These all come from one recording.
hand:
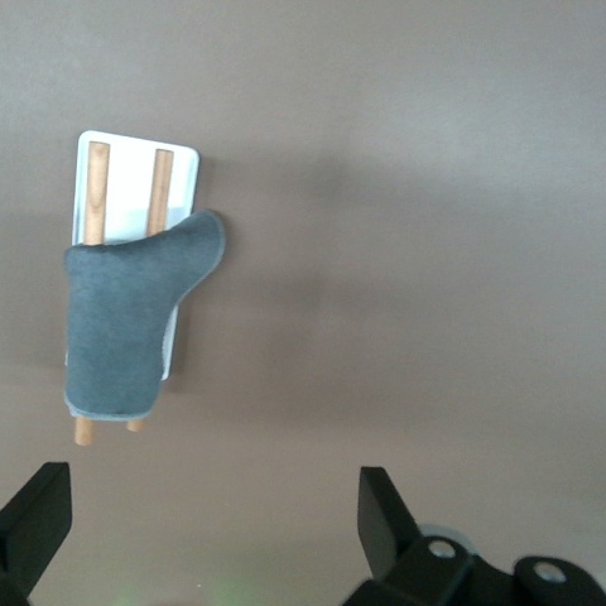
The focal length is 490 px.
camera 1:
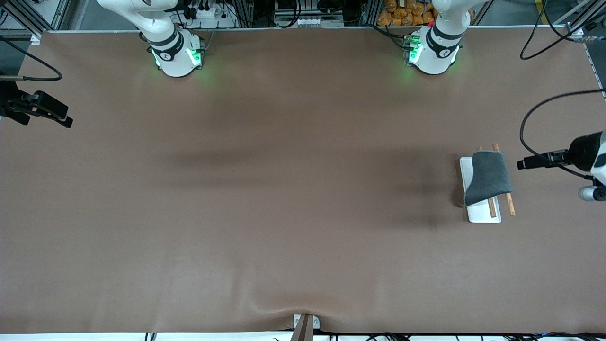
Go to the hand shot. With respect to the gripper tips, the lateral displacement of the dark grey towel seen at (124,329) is eight centimetres to the left.
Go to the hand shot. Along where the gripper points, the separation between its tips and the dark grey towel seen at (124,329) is twenty-one centimetres.
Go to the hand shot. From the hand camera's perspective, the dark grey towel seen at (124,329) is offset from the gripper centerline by three centimetres up.
